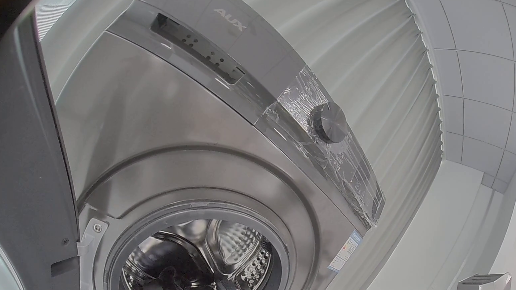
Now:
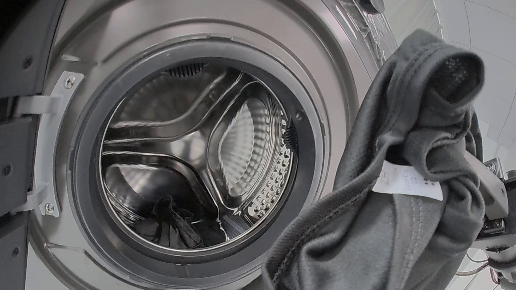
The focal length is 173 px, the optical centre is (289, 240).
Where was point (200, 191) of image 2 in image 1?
[200, 260]
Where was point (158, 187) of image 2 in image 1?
[165, 253]
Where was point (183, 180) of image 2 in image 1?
[185, 251]
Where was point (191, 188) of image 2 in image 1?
[192, 258]
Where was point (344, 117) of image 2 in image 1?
[307, 234]
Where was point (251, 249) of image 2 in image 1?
out of view
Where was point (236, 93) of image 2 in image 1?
hidden
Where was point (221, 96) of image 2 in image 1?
hidden
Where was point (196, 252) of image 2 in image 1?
out of view
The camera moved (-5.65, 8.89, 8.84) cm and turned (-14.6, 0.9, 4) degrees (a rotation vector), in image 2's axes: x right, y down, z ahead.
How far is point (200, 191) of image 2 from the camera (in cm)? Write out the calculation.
Match in image 1: (200, 260)
Lens distortion: too large to triangulate
Depth ≈ 44.6 cm
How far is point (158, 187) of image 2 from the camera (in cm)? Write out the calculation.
Match in image 1: (165, 253)
Lens distortion: too large to triangulate
Depth ≈ 36.9 cm
